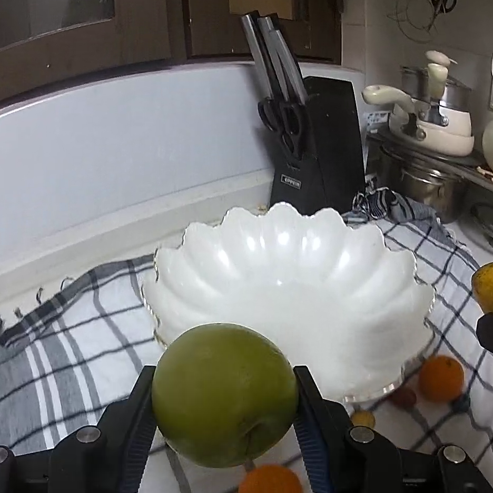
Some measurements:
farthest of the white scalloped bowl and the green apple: The white scalloped bowl
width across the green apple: 4.4 cm
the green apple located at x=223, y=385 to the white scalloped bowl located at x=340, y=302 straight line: 30.5 cm
